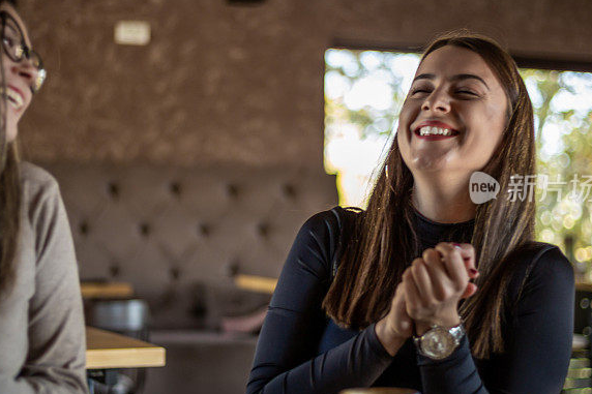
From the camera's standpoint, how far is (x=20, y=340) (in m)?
1.19

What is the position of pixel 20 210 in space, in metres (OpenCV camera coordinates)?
(-0.35, 0.02, 1.21)

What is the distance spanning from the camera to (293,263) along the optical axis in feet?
5.32

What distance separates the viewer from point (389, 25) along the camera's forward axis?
5732 millimetres

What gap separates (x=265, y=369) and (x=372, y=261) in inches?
10.1

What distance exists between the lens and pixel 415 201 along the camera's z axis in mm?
1671

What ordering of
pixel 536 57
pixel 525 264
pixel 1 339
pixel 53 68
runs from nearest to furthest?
pixel 1 339 → pixel 525 264 → pixel 53 68 → pixel 536 57

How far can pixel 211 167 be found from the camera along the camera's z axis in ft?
17.3

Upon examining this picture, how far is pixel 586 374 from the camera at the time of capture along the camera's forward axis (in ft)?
19.2

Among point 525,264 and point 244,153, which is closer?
point 525,264

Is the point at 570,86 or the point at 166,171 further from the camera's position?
the point at 570,86

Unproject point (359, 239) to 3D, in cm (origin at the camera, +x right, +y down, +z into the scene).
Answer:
(11, 7, 166)

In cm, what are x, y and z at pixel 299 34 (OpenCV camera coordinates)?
(2, -95, 551)

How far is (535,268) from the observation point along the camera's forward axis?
1542mm

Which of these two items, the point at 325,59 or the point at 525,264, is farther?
the point at 325,59

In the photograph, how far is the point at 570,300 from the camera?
154cm

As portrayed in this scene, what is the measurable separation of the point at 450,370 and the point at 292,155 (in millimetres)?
4220

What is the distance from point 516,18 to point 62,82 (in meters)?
2.92

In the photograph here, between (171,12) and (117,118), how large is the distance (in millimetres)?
660

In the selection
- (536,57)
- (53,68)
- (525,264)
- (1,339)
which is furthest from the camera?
(536,57)

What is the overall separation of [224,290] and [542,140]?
2.41 metres

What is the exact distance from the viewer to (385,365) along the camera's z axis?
1364 millimetres

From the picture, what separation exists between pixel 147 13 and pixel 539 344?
13.4 ft
